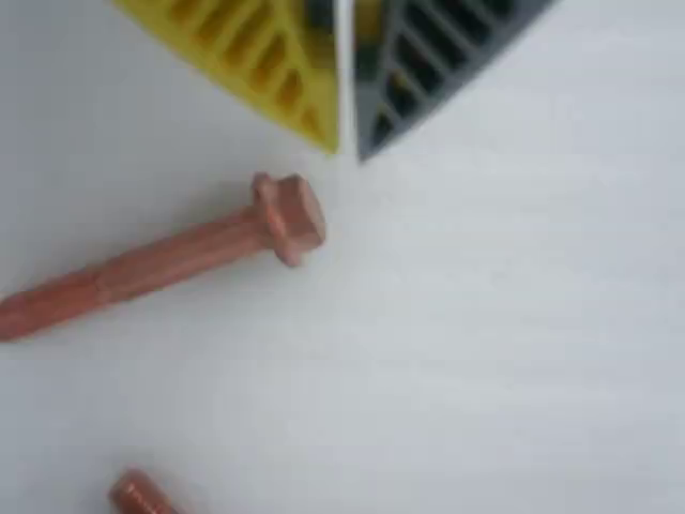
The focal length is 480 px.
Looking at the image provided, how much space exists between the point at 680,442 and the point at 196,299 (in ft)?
0.635

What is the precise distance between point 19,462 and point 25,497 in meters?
0.014

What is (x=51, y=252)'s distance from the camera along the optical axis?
7.14 inches

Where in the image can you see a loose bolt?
[162, 262]

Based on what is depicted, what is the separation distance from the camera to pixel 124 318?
18.4 cm

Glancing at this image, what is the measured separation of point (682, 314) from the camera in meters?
0.185

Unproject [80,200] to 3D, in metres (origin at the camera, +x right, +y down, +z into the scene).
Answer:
(-0.097, -0.021, 0.180)

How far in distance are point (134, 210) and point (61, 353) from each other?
0.200 feet

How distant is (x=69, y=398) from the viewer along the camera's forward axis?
0.185 m

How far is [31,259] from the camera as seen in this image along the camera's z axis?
0.594 feet

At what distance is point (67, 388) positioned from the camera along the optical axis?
185 millimetres

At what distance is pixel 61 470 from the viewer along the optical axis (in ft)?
0.606

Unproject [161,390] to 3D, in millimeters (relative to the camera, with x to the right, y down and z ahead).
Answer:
(-70, 51, 187)

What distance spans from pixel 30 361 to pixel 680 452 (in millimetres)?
250

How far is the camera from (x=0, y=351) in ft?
0.597
